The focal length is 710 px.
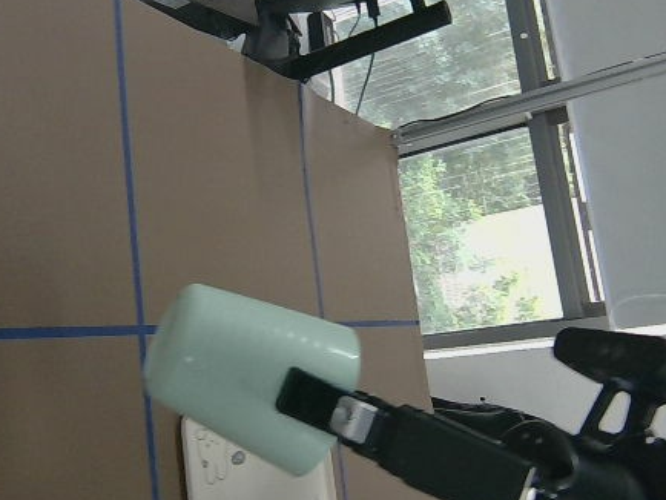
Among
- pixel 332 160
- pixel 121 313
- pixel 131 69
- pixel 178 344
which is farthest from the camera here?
pixel 332 160

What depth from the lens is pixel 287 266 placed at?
2.850 feet

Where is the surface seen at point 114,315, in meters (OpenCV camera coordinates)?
(-0.199, 0.059, 0.640)

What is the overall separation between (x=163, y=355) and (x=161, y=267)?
35.0 centimetres

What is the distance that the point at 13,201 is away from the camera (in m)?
0.58

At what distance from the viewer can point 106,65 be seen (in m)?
0.69

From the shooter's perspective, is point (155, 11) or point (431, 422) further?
point (155, 11)

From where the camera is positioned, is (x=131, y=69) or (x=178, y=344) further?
(x=131, y=69)

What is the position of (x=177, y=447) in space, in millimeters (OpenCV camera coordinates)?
(-149, 189, 674)

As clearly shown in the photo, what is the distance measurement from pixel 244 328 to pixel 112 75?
430 millimetres

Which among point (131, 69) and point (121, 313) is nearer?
point (121, 313)

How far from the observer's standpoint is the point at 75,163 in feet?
2.09

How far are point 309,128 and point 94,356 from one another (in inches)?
18.55

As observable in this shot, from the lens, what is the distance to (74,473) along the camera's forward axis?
0.58 meters

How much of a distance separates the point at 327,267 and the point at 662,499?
0.63 m

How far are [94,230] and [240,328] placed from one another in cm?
33.5

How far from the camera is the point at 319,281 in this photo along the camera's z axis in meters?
0.92

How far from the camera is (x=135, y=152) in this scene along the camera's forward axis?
2.289 ft

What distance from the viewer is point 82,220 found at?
0.63m

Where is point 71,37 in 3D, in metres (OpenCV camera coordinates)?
(-0.245, -0.199, 0.658)

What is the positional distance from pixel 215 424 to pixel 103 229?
1.125 ft

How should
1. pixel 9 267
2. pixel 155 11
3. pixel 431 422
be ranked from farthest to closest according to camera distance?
pixel 155 11, pixel 9 267, pixel 431 422

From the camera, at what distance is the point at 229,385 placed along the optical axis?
0.35m
